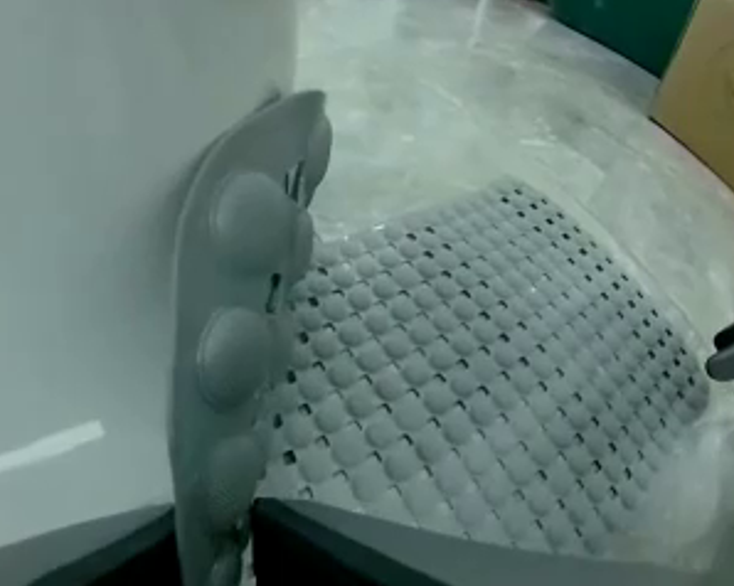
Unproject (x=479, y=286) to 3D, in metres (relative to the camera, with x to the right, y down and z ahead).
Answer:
(0.111, -0.006, 0.389)

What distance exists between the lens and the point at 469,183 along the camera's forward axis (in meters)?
0.508

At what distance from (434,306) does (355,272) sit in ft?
0.259

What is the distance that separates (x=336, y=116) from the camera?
0.554m

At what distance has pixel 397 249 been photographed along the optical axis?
39.4cm

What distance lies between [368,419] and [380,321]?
0.091m

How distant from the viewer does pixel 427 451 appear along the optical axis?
0.889 ft

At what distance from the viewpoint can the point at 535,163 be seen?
59.6 centimetres

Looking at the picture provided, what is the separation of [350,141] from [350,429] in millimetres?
395

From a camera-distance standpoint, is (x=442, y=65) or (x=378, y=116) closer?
(x=378, y=116)

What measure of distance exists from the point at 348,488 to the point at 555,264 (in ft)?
1.129

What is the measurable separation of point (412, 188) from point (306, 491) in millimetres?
365

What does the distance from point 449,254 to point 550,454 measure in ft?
0.686

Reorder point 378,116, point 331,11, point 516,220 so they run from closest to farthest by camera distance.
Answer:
point 516,220 → point 378,116 → point 331,11

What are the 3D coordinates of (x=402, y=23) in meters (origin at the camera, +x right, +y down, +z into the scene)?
(0.157, -0.786, 1.030)

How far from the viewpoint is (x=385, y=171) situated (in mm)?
483

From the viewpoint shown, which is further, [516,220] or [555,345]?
[516,220]

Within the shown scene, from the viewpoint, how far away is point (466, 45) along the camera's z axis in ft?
3.237

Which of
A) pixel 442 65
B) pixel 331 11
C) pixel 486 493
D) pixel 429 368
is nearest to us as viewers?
pixel 486 493

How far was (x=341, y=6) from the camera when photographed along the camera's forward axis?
3.566 feet

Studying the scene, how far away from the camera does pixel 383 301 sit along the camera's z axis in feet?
1.142

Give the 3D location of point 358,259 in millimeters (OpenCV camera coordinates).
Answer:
(-8, -32, 374)

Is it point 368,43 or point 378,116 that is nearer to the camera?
point 378,116
